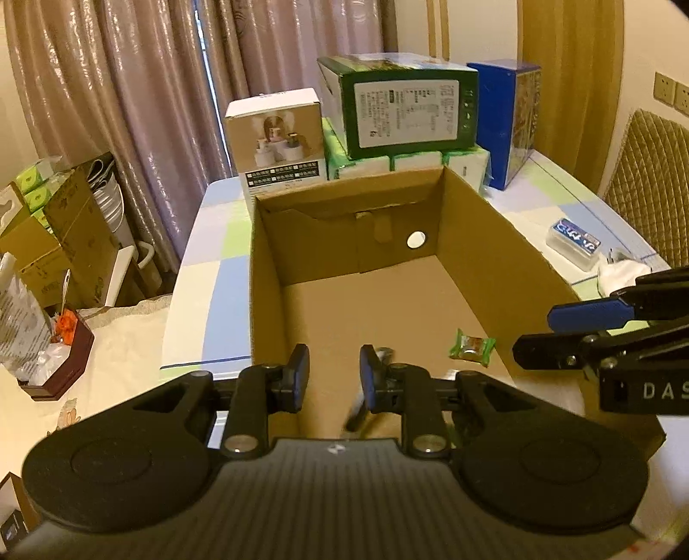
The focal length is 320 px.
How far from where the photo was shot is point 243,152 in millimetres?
425

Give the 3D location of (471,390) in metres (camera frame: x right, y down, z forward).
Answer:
(0.038, 0.033, 0.081)

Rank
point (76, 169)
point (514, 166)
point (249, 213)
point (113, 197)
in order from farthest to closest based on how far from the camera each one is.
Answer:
point (113, 197)
point (76, 169)
point (514, 166)
point (249, 213)

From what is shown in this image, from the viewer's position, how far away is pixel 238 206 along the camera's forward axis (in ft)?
1.829

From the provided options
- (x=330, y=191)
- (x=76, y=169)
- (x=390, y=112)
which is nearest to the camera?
(x=330, y=191)

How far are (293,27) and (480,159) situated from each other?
3.599 ft

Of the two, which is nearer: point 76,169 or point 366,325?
point 366,325

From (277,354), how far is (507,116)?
1.643 feet

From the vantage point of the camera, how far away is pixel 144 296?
1.249 m

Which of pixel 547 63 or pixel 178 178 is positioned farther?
pixel 178 178

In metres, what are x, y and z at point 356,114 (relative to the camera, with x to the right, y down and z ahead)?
(0.027, -0.209, 0.387)

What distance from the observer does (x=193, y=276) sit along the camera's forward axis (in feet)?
1.408

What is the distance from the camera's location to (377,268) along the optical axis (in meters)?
0.402

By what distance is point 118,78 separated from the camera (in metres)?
0.962

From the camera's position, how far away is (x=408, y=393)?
8.4cm

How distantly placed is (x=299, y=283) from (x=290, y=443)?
0.339 m

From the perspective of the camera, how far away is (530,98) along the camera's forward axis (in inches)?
19.32

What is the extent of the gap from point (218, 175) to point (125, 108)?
1.902ft

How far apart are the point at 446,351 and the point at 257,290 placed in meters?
0.197

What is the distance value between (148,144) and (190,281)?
46.80 inches

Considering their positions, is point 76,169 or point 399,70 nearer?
point 399,70

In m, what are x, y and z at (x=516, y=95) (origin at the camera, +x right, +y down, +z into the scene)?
(0.296, -0.291, 0.407)

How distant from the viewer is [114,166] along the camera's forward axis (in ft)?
3.726
